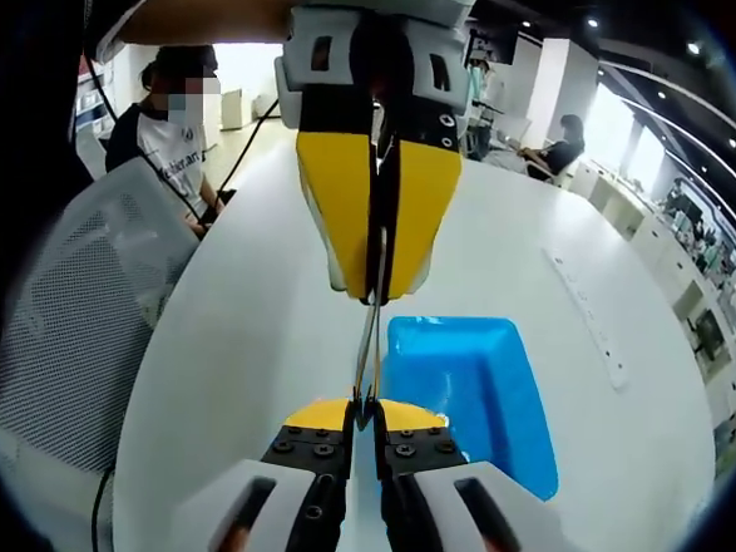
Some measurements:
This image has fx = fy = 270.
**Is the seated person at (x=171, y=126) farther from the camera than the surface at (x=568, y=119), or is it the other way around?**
surface at (x=568, y=119)

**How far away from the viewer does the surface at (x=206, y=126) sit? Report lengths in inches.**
96.7

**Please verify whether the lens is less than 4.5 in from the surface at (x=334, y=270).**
yes

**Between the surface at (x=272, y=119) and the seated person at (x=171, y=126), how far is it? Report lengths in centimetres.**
409.5

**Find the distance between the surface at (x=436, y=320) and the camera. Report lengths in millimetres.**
210

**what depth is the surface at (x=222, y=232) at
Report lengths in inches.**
13.5

